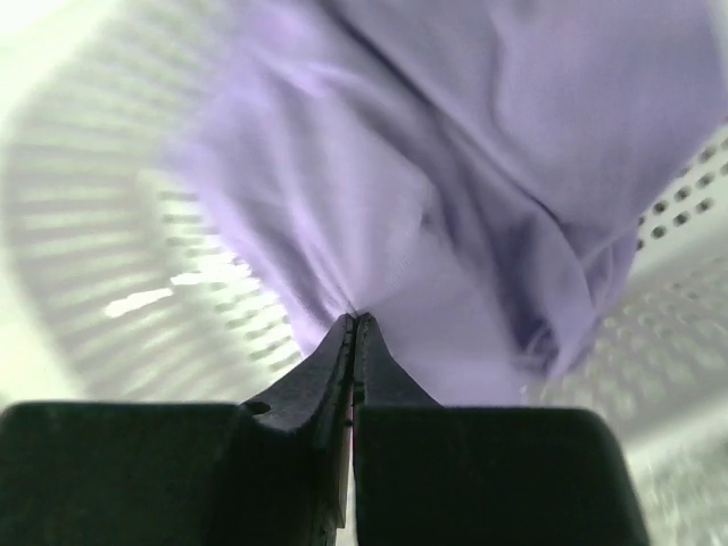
A string stretched from point column 303, row 46 to point column 98, row 49 would measure 11.6 cm.
The distance of point column 94, row 190 from point column 214, row 361 is about 11.5 cm.
Comparing point column 98, row 49 with point column 303, row 46, the object at greater depth is point column 98, row 49.
Along the camera's viewing axis, point column 684, row 196 is 21.6 cm out.
Measured from the camera, point column 94, row 190 is 24.3 cm away.
From the lens, point column 214, row 361 is about 25.5 cm away.
